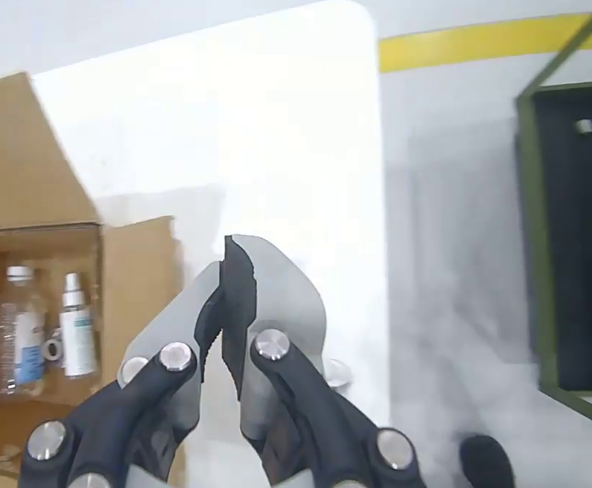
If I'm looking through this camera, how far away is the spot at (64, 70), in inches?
18.8 in.
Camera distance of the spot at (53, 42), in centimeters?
119.5 cm.
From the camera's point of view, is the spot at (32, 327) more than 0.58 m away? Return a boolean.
False
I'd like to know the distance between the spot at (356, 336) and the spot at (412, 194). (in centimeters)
68.8 cm.
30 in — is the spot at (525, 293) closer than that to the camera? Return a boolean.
False
